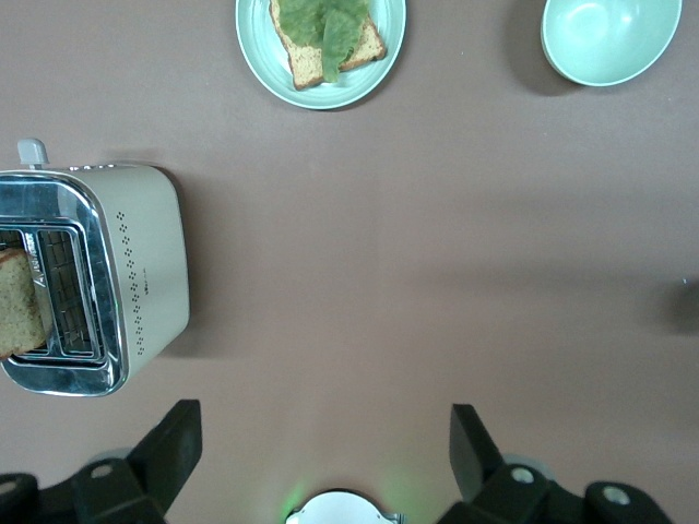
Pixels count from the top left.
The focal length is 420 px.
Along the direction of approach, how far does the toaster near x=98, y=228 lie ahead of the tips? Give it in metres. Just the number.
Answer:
0.262
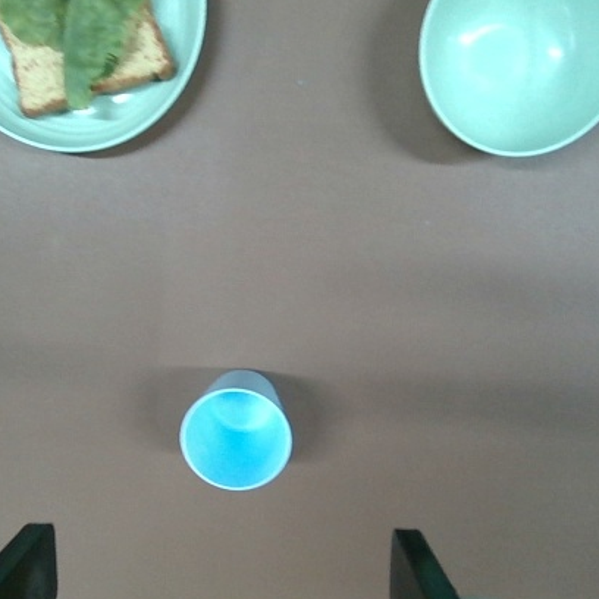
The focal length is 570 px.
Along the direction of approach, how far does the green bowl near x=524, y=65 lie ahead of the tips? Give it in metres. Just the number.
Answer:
0.259
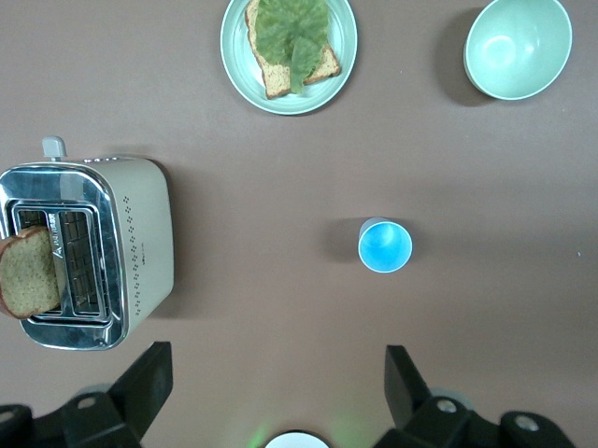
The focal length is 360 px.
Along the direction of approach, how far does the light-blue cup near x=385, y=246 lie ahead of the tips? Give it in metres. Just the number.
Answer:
0.423
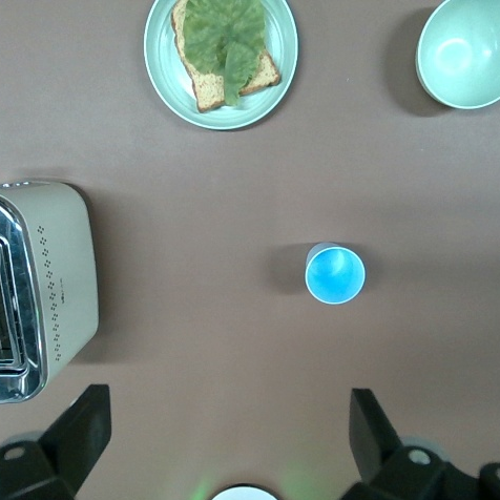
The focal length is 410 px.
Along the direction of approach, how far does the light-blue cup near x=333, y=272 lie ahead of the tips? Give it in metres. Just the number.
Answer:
0.431
